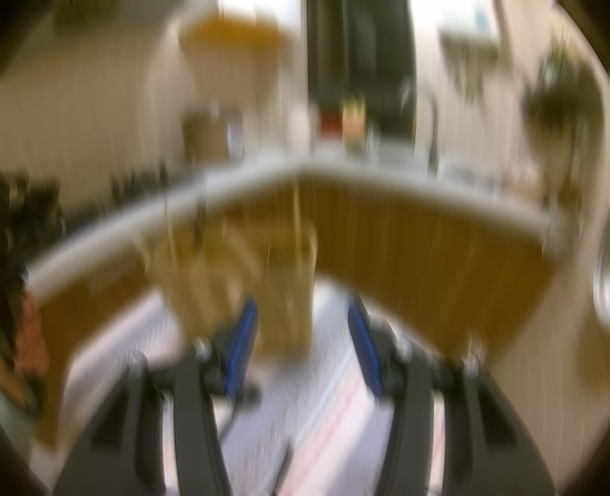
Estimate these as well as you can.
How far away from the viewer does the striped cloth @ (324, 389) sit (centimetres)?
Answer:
24.2
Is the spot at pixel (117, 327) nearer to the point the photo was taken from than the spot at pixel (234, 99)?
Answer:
yes
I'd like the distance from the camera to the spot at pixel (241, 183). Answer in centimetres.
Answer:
63.3
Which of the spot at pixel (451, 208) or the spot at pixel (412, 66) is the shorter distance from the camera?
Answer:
spot at pixel (451, 208)
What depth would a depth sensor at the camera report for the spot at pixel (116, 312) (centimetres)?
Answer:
41.9
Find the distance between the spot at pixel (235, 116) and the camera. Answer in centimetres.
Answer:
77.6
